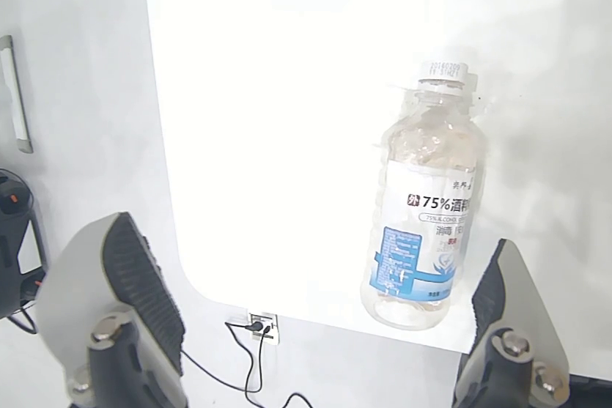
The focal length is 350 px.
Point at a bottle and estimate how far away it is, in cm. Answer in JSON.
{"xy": [433, 150], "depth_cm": 21.2}
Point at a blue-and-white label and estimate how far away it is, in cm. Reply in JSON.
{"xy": [426, 204], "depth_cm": 21.9}
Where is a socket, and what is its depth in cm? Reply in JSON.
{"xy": [270, 335], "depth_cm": 114.3}
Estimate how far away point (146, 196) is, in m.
1.265
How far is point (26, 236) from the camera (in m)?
1.524
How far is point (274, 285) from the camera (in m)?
0.359
